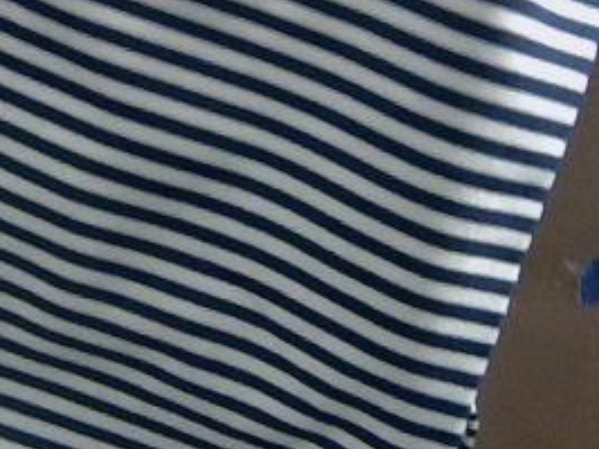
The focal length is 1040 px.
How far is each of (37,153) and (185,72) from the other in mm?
35

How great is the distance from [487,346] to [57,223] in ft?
0.305

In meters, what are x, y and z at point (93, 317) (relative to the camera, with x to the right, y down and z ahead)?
(-0.044, 0.020, 0.220)

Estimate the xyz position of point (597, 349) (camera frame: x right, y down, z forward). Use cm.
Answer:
(6.2, 2.6, 23.1)

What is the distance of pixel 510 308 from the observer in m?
0.226

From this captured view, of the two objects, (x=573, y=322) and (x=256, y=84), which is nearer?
(x=256, y=84)

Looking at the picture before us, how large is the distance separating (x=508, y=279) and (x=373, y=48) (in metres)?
0.056

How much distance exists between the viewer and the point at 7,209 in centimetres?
21.2

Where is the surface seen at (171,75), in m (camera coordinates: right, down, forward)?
(-0.025, -0.030, 0.205)

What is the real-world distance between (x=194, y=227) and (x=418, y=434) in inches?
2.55

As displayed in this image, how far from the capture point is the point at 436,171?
21.1 cm

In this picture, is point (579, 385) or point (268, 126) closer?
point (268, 126)

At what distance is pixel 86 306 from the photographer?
220 millimetres

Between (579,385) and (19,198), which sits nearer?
(19,198)

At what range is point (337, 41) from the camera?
20.4 centimetres

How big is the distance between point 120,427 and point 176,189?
0.055 m

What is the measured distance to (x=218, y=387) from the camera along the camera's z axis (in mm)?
226

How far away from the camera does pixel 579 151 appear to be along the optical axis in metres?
0.219

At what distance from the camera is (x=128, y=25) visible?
0.201 meters

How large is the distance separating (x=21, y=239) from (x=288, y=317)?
0.058 m

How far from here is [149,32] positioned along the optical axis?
0.662ft
